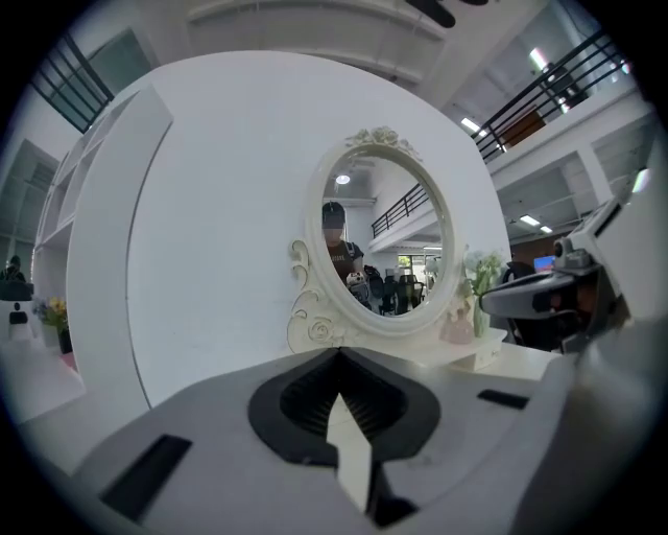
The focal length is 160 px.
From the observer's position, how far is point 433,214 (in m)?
0.547

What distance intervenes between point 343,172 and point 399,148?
0.241m

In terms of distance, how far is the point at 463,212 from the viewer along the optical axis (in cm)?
52.4

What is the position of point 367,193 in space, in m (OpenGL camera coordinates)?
(0.112, 0.260, -0.516)

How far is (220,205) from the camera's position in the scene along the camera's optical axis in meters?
0.405

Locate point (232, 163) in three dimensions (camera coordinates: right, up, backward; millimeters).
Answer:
(-354, 356, -419)

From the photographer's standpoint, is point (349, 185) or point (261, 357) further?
point (349, 185)

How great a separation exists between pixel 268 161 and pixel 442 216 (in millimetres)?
655

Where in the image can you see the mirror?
(381, 241)

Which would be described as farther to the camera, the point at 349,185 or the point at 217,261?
the point at 349,185

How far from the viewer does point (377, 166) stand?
0.526 meters

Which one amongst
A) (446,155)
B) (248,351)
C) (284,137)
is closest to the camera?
(248,351)

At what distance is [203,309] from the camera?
373 millimetres

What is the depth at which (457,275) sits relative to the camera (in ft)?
1.537

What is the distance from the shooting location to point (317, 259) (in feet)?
1.278

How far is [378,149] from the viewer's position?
1.599 ft

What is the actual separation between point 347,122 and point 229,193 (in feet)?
1.706

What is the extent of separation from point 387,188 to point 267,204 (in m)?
0.427
